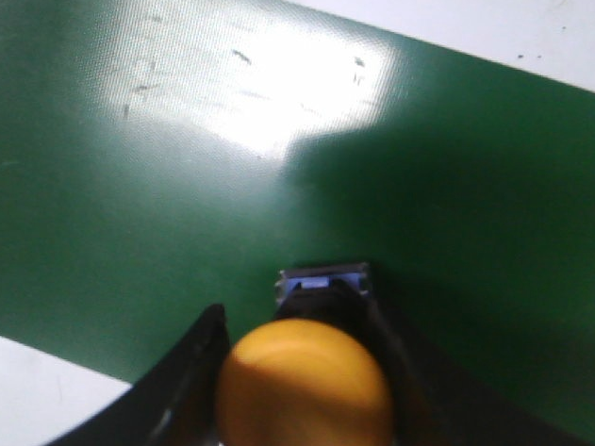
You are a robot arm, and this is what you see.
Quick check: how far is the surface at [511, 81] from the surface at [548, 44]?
8.5 centimeters.
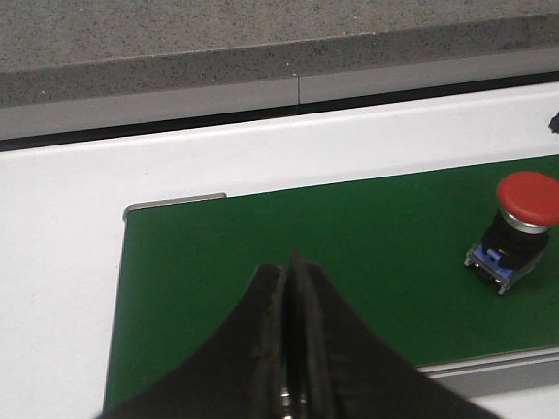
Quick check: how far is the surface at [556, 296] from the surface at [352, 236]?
13.2 centimeters.
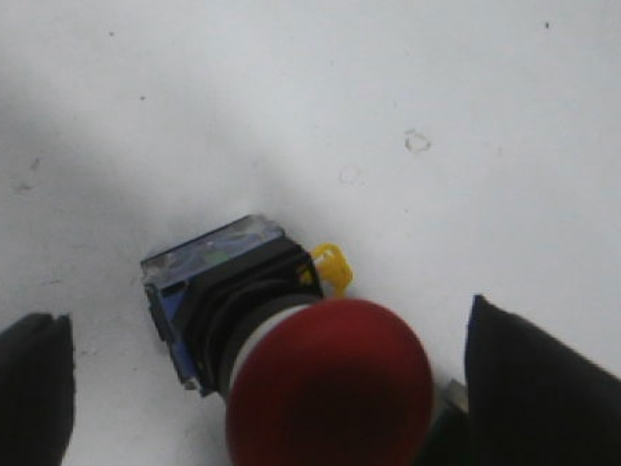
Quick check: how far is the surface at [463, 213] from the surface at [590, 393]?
12.9 centimeters.
